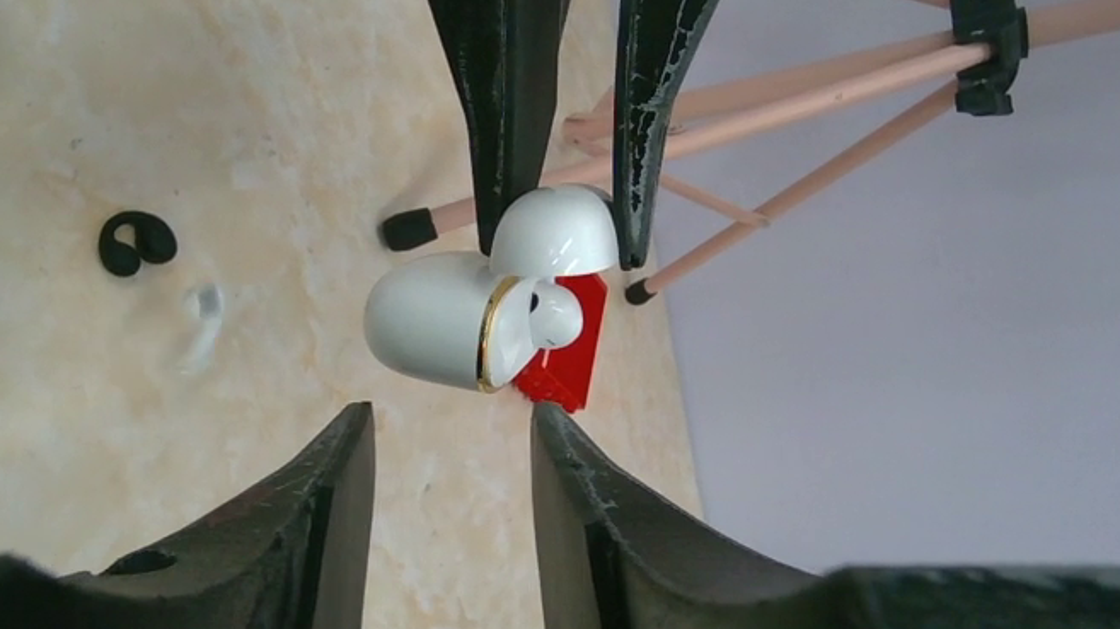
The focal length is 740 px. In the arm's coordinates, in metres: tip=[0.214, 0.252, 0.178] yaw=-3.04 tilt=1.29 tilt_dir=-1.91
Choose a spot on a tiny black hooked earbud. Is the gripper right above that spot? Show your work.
Tiny black hooked earbud: at (155, 242)
Spot straight below the gripper: (39, 427)
Gap right in the image ~ 0.027 m
Gap up in the image ~ 0.068 m
Image right, in the arm's axes = (cos(yaw), sin(yaw)) = (cos(-3.04), sin(-3.04)) = (-0.995, -0.101)
Image up, in the arm's axes = (-sin(yaw), cos(yaw)) = (0.101, -0.995)
Move = gap right * image right + gap up * image up = 0.027 * (-0.995, -0.101) + 0.068 * (0.101, -0.995) = (-0.020, -0.070) m
Target = tip + move = (0.214, 0.252) + (-0.020, -0.070) = (0.194, 0.182) m
Length of the move = sqrt((-0.020)**2 + (-0.070)**2) = 0.073 m
Lined up (within 0.02 m)? 0.073 >= 0.02, so no
